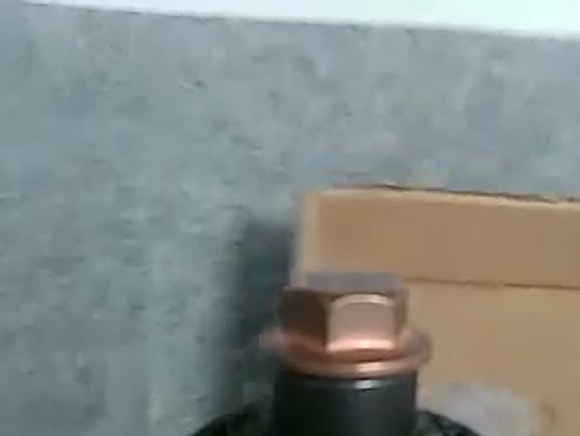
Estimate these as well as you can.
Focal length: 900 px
Input: Let me know how far beyond pixel x=435, y=421 pixel x=411, y=319 sits along the viewing direction.
Output: Something like 7.5 inches.
Input: Camera-wise, the black sleeve seen at x=335, y=411 or the cardboard box seen at x=533, y=239, which is closer?
Output: the black sleeve
Input: What is the depth value of the copper bolt seen at x=345, y=321?
Output: 4.4 inches.
Input: Find the real distance, not the image one, between the black sleeve seen at x=335, y=411 and pixel x=435, y=421.
Output: Best guess: 0.8 inches.
